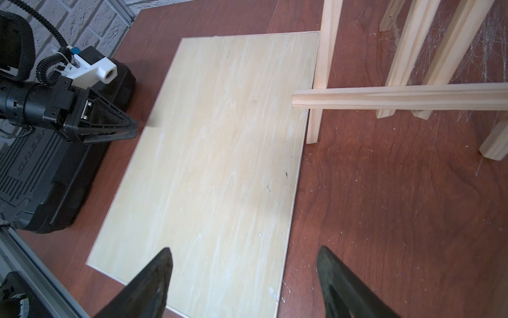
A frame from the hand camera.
gripper to the slat at (x=411, y=94) move?? left right up down fwd back
Tell me briefly. 0.147m to the right, 0.063m up and 0.104m forward from the fingertips.
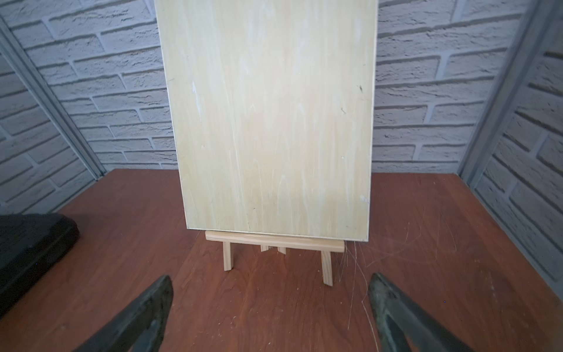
gripper to the large plywood board at (x=270, y=66) move?? left right up down fwd back
Tell me briefly. 0.005m to the left, 0.089m up and 0.208m forward from the fingertips.
